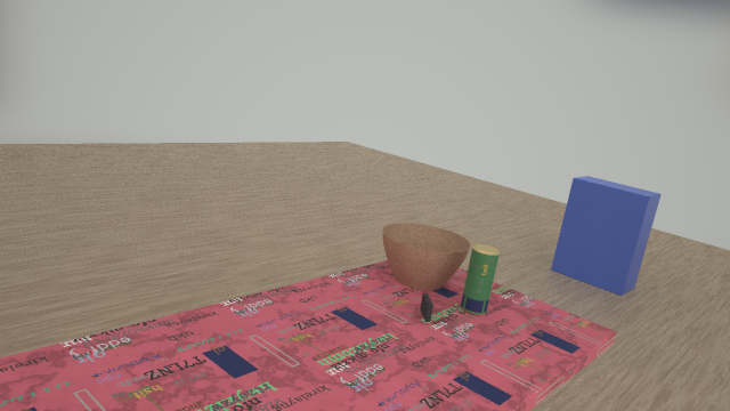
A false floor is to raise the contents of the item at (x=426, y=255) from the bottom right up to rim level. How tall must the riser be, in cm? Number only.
9.9
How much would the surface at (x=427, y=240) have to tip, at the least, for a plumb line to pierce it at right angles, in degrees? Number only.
71
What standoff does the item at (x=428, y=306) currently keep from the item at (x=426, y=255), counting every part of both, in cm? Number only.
7.6
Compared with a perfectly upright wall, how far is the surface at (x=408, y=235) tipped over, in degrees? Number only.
18
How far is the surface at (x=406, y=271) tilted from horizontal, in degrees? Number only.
64
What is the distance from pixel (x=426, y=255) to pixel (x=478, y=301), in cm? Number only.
13.8
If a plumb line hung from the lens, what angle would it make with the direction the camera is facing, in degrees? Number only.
76
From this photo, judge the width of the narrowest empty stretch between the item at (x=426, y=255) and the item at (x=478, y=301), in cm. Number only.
3.7
